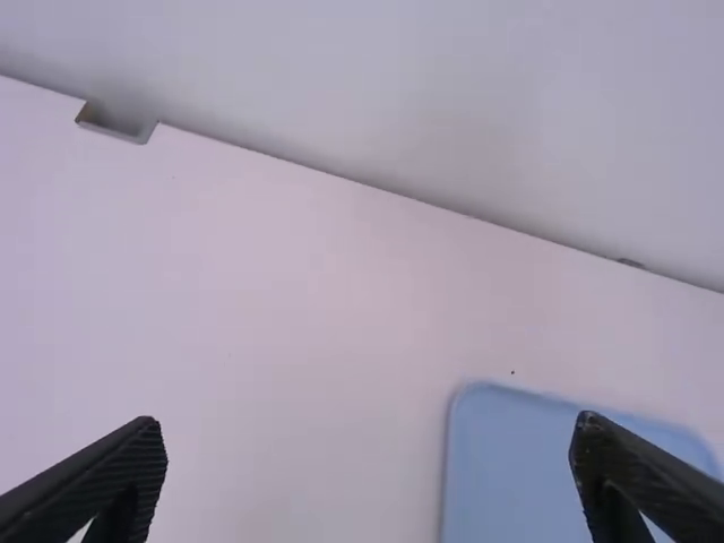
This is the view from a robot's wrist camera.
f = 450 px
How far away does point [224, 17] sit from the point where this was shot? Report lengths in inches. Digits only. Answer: 14.0
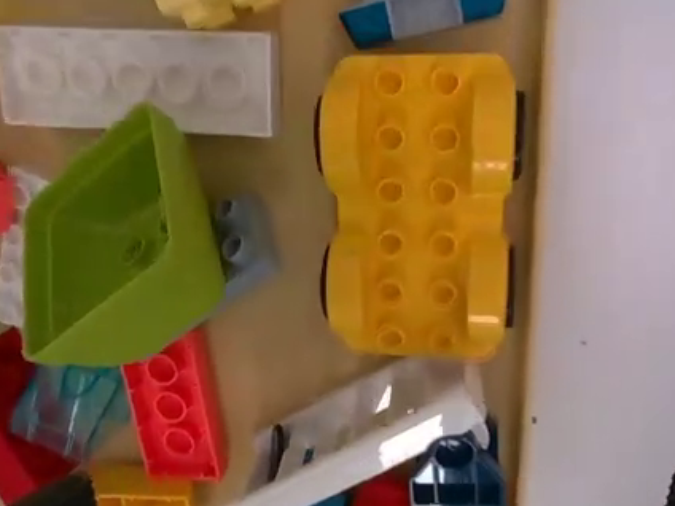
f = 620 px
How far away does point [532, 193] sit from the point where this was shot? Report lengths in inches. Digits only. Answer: 7.9
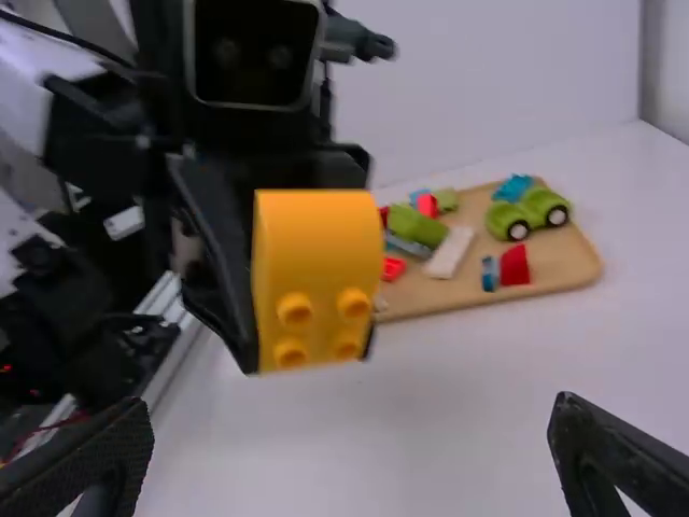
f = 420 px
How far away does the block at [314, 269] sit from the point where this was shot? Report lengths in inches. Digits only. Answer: 4.2
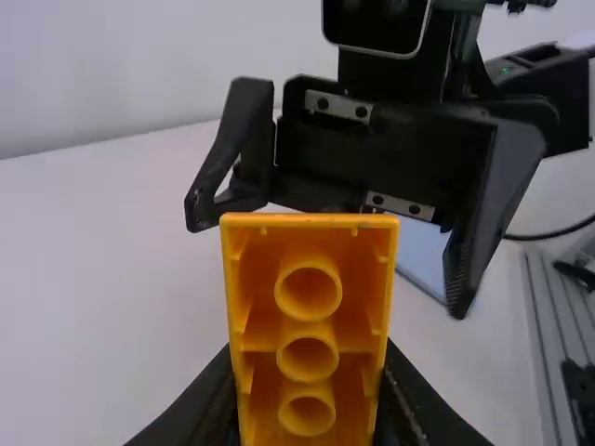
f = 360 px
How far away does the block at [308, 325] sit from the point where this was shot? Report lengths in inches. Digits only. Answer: 2.9
